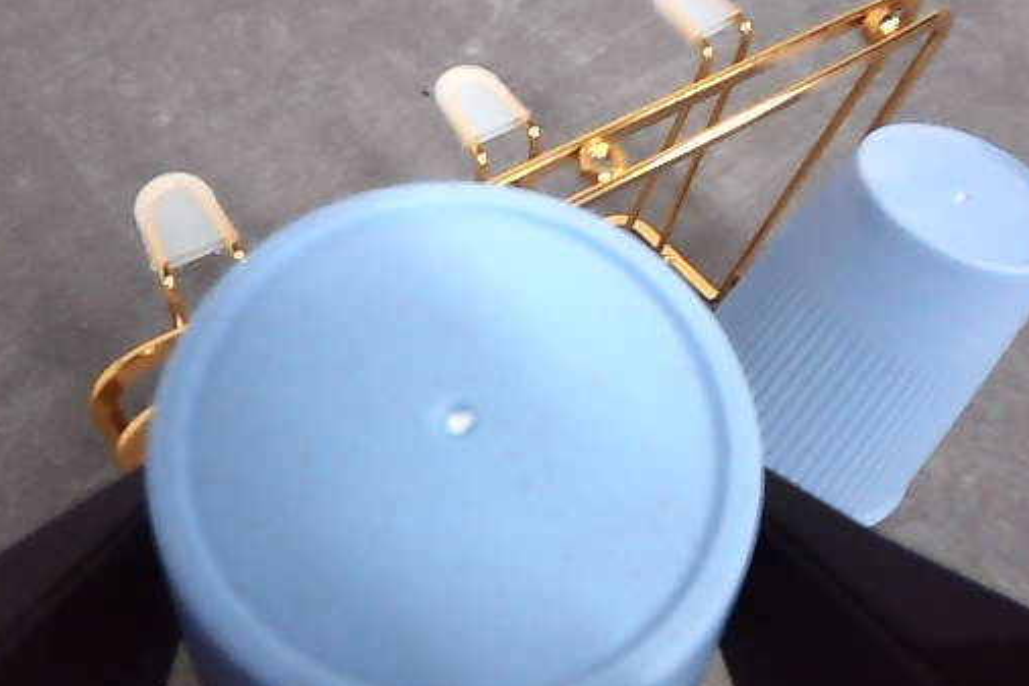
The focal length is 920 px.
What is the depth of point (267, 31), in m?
0.460
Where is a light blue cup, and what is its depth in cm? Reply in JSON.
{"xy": [458, 477], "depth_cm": 8.7}
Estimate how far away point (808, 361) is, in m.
0.255
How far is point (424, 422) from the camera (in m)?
0.090
